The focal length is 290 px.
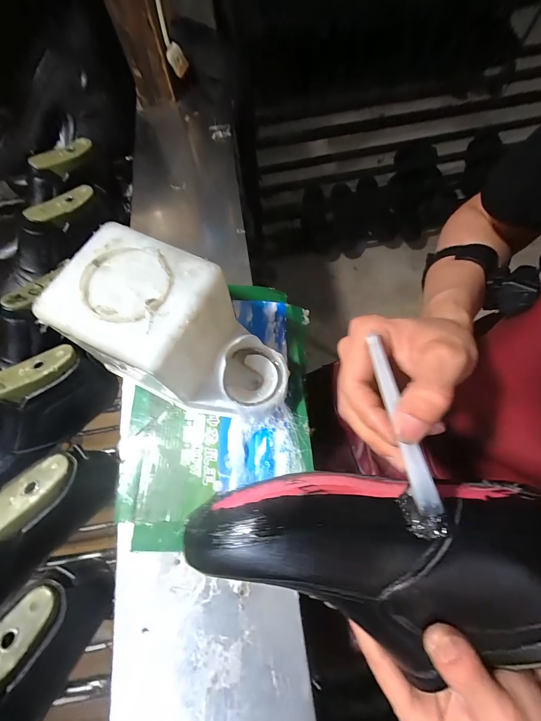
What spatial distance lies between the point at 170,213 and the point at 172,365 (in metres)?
0.856

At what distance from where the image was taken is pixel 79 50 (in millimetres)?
588

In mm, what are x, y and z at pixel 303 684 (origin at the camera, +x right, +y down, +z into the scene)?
(35, 345, 305)

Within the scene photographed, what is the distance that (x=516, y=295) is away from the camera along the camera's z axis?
28.3cm

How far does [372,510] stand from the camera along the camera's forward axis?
211mm

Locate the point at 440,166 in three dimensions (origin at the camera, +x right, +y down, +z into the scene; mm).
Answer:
(767, -879, 1295)

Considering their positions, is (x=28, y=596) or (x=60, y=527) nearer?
(x=28, y=596)

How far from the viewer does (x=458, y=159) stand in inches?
52.42

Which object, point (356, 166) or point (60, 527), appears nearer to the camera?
point (60, 527)

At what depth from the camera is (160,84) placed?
2.234 ft

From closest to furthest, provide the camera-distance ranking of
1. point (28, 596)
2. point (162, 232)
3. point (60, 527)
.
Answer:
point (28, 596)
point (60, 527)
point (162, 232)

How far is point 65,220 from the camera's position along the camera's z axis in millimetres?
471

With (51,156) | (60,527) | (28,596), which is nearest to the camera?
(28,596)

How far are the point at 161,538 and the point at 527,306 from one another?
47.0 centimetres

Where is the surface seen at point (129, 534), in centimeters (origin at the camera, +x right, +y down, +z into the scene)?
(-17.1, 21.1, 34.7)

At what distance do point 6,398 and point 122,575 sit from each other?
9.98 inches

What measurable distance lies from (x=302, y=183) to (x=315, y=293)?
472mm

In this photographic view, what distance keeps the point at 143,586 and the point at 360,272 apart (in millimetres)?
1483

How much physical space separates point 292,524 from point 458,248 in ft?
1.110

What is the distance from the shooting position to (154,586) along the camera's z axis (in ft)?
1.101

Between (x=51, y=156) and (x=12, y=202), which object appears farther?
(x=12, y=202)

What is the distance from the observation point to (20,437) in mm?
374

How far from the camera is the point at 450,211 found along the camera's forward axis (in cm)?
149.7
